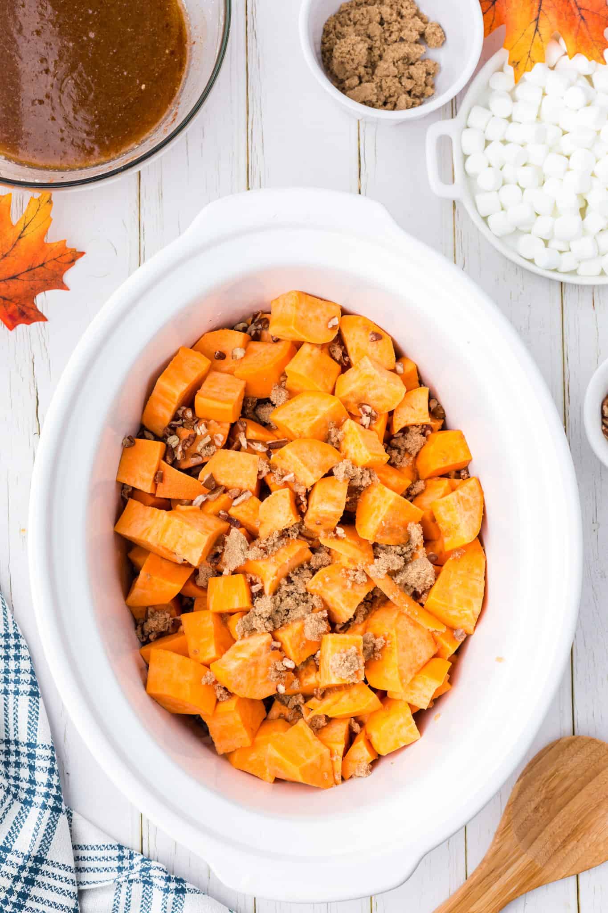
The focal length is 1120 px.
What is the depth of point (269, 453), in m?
0.589
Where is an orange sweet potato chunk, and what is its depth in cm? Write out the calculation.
Location: (459, 588)
Edge pixels: (449, 626), (474, 539)
Size in the image = √((474 - 449)² + (626 - 539)²) = 91 px
Actual size ≈ 4.7 cm
Depth = focal length × actual size / size in the image = 1120 × 4.7 / 91 = 57.8 cm
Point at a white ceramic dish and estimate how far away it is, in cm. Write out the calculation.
Location: (516, 583)
Edge pixels: (291, 195), (324, 896)
Size in the image = √((324 - 291)² + (896 - 195)²) = 702 px
Actual size ≈ 34.3 cm
Depth = focal length × actual size / size in the image = 1120 × 34.3 / 702 = 54.7 cm
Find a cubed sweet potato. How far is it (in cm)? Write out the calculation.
Location: (174, 388)
Edge pixels: (148, 428), (199, 351)
Size in the image = √((199 - 148)² + (428 - 351)²) = 92 px
Actual size ≈ 4.8 cm
Depth = focal length × actual size / size in the image = 1120 × 4.8 / 92 = 58.4 cm
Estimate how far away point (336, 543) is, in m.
0.567
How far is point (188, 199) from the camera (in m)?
0.661
